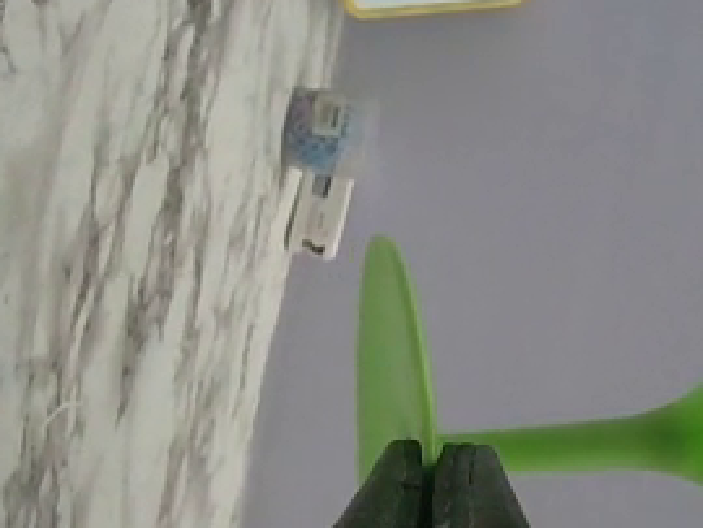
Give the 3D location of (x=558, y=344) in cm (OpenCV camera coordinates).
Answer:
(16.9, 6.6, 82.1)

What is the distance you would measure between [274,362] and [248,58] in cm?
32.4

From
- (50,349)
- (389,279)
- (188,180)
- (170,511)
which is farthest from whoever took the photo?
(170,511)

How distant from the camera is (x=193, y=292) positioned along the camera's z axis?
0.566 m

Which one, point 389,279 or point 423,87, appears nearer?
point 389,279

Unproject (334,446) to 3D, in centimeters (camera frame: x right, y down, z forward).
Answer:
(-1.3, 14.9, 84.1)

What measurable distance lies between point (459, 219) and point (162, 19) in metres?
0.433

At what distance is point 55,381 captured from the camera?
1.319 ft

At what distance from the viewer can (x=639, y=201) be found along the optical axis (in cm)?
81.5

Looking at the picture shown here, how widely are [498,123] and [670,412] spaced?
0.672m

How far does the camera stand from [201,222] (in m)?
0.552

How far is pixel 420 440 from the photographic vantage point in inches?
5.51

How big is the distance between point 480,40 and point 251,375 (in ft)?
1.065

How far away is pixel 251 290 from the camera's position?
2.313ft

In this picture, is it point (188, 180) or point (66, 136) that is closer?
point (66, 136)

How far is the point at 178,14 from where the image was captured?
17.92 inches

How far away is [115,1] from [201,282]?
214mm

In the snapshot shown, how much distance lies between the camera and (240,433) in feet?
2.503

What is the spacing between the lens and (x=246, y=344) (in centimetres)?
72.0

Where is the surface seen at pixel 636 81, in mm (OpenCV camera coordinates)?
(231, -148, 818)

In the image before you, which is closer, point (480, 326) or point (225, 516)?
point (225, 516)

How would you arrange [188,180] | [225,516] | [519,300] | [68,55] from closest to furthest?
[68,55], [188,180], [225,516], [519,300]

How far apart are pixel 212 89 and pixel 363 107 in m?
0.200
